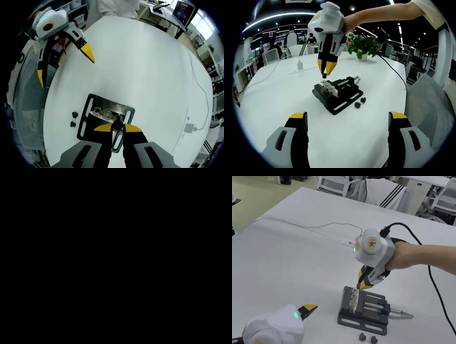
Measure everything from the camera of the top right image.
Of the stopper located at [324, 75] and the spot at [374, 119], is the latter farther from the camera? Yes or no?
no

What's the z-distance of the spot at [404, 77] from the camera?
Somewhere near 53.7 cm.

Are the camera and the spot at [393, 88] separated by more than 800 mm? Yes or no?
no

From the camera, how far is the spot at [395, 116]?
Looks like 7.9 cm.

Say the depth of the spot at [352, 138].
Roughly 13.2 cm.

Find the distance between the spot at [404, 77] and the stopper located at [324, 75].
About 68.3 cm, straight-line.

